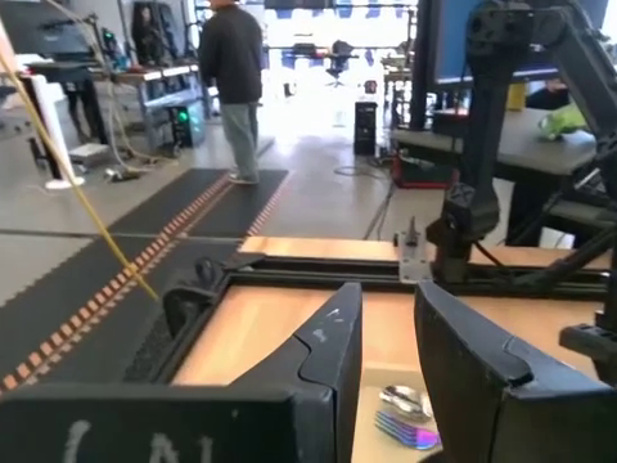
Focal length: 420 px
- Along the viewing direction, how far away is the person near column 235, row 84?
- Looks like 294.8 centimetres.
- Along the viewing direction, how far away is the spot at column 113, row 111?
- Looks like 432.9 centimetres.
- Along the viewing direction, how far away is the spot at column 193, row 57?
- Looks like 523.1 centimetres.
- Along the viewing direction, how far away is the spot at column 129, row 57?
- Looks like 451.4 centimetres.
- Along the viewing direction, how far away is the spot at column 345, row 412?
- Looks like 7.5 centimetres.
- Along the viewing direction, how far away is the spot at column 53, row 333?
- Looks like 195.9 centimetres.
